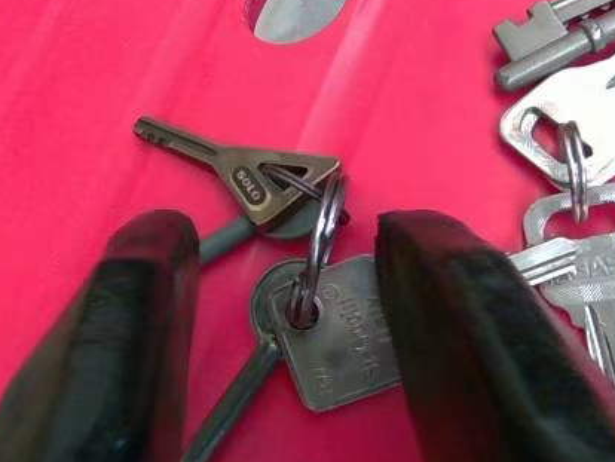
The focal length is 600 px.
(1) How much distance separates the camera from point (250, 333)? In centimetres, please. Number only.
Solution: 12.3
(2) What is the true 3D distance from point (186, 155) to point (250, 333)? In centimetres, please. Number only.
Solution: 4.6
(3) Would point (186, 155) be more than 19 cm from the camera in this shot?
Solution: no
(4) What distance is point (180, 69) from the camera at? In centimetres, please. Number only.
Solution: 15.5
(5) Give me the range from the camera to point (339, 30). In centimetres, please. Number only.
Solution: 14.1
(6) Tell me whether point (410, 40) is closer to the camera than point (314, 372).
Solution: no
(7) Point (314, 372) is how far from point (410, 40)? In centimetres, please. Number only.
Solution: 7.5
